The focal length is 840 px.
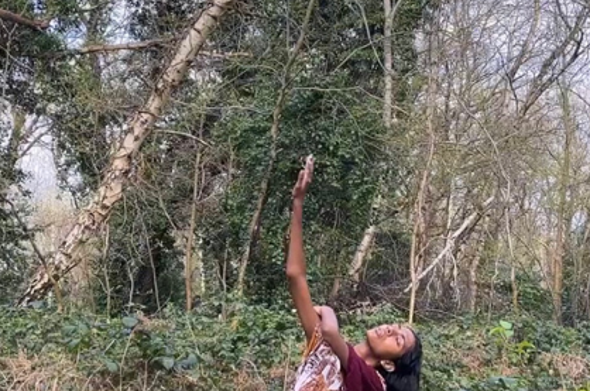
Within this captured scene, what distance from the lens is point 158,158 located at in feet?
53.5

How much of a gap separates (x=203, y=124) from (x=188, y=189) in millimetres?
1356

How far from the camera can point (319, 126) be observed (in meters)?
14.9

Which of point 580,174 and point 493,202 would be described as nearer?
point 493,202

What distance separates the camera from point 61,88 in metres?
14.8

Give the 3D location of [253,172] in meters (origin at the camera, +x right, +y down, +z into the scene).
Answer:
(-0.74, -0.40, 14.98)

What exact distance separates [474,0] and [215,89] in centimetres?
593

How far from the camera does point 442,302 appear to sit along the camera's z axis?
17.6m

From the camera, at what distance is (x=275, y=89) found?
14.8 m

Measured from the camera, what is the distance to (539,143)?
60.2ft

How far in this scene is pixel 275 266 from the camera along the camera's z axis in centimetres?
1534

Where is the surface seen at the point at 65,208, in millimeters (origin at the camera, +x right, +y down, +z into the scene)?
(-5270, 297, 19474)

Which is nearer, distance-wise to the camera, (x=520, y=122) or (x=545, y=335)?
(x=545, y=335)

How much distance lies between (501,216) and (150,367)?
553 inches

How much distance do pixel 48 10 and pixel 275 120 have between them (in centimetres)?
407

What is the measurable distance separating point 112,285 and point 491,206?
7.94 m

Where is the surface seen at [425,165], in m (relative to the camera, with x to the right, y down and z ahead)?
(2.22, -0.50, 14.18)

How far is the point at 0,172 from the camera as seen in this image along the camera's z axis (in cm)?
1458

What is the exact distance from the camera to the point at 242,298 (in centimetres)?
1178

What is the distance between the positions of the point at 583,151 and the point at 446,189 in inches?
341

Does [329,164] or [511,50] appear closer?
[329,164]

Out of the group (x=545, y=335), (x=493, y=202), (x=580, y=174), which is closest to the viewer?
(x=545, y=335)

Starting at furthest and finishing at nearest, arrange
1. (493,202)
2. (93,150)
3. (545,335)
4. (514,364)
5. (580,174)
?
(580,174)
(493,202)
(93,150)
(545,335)
(514,364)
